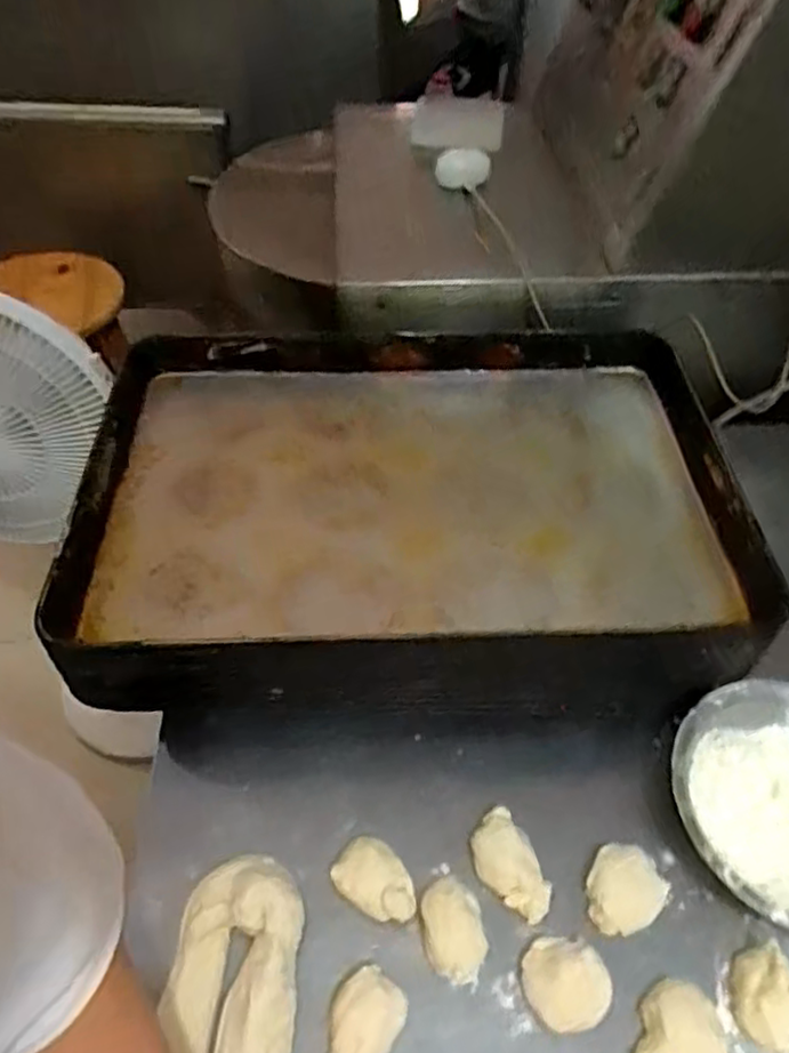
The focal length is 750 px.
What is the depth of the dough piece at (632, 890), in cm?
56.4
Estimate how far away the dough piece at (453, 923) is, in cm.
54.2
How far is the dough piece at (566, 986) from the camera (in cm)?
52.1
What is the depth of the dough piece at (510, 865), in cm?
57.1
